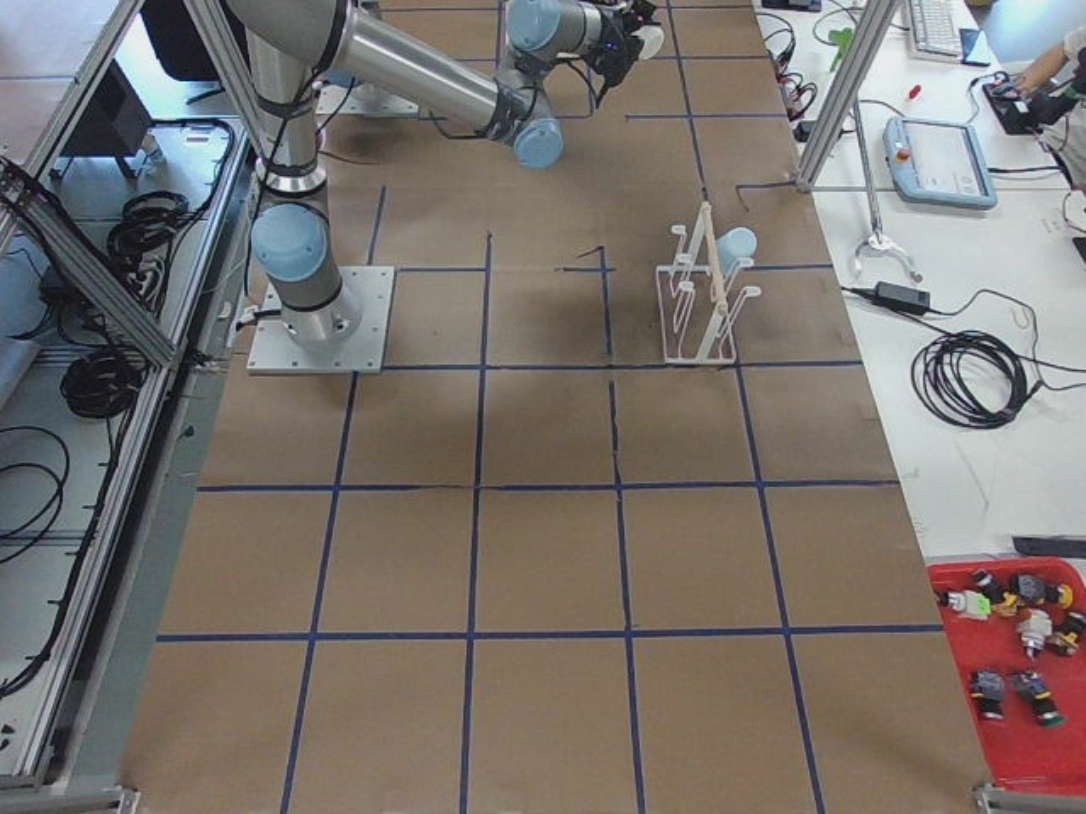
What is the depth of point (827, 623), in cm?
94.9
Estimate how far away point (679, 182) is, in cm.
142.1
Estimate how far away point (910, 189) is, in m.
1.463
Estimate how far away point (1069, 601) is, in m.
1.002
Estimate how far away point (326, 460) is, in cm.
108.8
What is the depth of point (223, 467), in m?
1.083
